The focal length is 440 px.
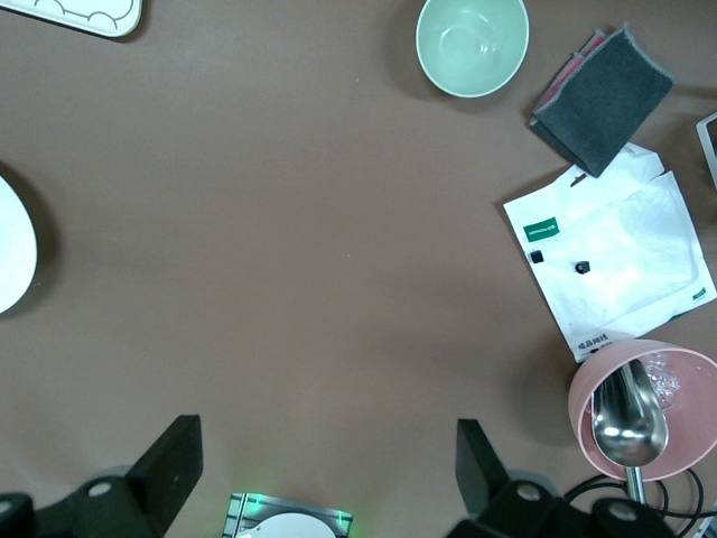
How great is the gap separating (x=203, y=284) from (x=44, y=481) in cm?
41.5

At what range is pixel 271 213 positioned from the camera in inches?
21.75

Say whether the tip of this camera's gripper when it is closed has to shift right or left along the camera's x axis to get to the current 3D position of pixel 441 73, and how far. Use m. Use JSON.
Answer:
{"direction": "right", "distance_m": 0.104}

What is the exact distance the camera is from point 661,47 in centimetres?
51.2

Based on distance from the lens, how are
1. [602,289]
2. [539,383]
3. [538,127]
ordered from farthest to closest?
[539,383]
[602,289]
[538,127]

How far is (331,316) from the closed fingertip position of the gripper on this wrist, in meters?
0.433

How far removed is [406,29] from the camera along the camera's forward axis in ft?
1.635

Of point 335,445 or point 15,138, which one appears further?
point 335,445

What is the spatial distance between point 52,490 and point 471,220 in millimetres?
744

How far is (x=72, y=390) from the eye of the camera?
61.4 centimetres

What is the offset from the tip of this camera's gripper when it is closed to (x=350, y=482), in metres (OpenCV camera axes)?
(-0.007, 0.271, 0.511)

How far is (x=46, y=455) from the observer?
64.2 cm

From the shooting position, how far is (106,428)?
0.634m

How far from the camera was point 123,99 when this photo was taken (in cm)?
50.8

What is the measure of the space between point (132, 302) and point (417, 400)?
0.421 m

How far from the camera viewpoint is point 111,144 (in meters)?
0.522

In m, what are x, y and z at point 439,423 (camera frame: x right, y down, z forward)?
(0.118, 0.229, 0.650)

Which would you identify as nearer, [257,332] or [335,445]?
[257,332]

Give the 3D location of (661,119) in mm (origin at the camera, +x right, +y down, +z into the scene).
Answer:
(374, -189, 534)

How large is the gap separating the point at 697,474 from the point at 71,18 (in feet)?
3.507

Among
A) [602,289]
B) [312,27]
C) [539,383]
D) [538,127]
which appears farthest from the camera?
[539,383]

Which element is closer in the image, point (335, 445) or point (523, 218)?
point (523, 218)

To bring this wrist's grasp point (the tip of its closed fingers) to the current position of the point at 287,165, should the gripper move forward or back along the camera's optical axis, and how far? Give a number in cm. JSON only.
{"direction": "forward", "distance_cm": 37.3}

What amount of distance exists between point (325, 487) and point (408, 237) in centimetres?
41.5

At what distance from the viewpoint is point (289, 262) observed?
0.572 metres

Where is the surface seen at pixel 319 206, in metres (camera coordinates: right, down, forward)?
(-0.053, -0.081, 0.552)

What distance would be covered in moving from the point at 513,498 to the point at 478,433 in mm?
33
